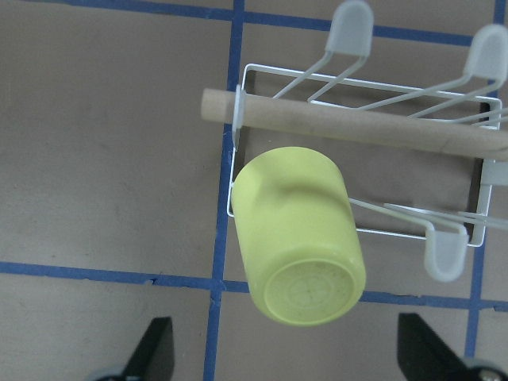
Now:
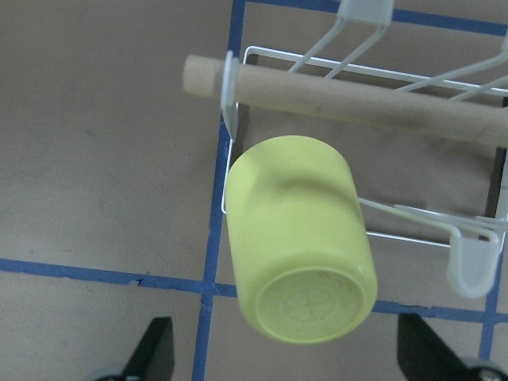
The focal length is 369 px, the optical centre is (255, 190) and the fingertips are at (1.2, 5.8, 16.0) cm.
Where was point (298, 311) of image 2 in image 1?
[300, 297]
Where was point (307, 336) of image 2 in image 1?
[308, 318]
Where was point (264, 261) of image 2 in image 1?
[270, 256]
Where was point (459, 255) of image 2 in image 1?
[433, 246]
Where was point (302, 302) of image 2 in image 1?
[303, 289]
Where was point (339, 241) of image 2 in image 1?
[333, 237]
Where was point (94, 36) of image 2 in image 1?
[106, 57]
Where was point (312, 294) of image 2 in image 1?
[311, 282]
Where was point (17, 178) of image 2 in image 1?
[38, 189]
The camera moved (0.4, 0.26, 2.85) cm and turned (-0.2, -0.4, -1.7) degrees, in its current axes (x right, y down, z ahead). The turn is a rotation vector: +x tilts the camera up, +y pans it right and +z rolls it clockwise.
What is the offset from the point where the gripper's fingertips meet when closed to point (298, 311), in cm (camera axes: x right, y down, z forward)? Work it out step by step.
Match in image 1: (300, 297)
Lens distortion: small
Corrected for the turn = (300, 297) rotated by (0.2, 0.4, 1.7) degrees = (299, 297)
Disparity in y = 297 - 311 = -14 px
Pixels from centre = 297 - 190 = 107 px
Depth = (focal length × move down - pixels from centre × move ahead) / disparity = (369 × 0.26 - 107 × 2.85) / (-14) = (95.94 - 304.95) / (-14) = -209.01 / (-14) = 14.9 cm
Right of the camera = (x - centre x) × depth / focal length = (298 - 255) × 14.9 / 369 = 1.7 cm
Down from the camera = (y - centre y) × depth / focal length = (311 - 190) × 14.9 / 369 = 4.9 cm
Offset = (right, down, depth) - fingertips = (1.7, 4.9, 14.9) - (1.2, 5.8, 16.0) = (0.5, -0.9, -1.1) cm
Would the fingertips close on that exact spot? yes
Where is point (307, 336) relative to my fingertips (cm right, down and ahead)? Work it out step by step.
Match in image 1: (308, 318)
Lens distortion: small
Corrected for the turn = (308, 318) rotated by (0.2, 0.4, 1.7) degrees = (307, 318)
Disparity in y = 318 - 336 = -18 px
Pixels from centre = 318 - 190 = 128 px
Depth = (focal length × move down - pixels from centre × move ahead) / disparity = (369 × 0.26 - 128 × 2.85) / (-18) = (95.94 - 364.8) / (-18) = -268.86 / (-18) = 14.9 cm
Right of the camera = (x - centre x) × depth / focal length = (307 - 255) × 14.9 / 369 = 2.1 cm
Down from the camera = (y - centre y) × depth / focal length = (336 - 190) × 14.9 / 369 = 5.9 cm
Offset = (right, down, depth) - fingertips = (2.1, 5.9, 14.9) - (1.2, 5.8, 16.0) = (0.9, 0.1, -1.1) cm
Would the fingertips close on that exact spot? yes
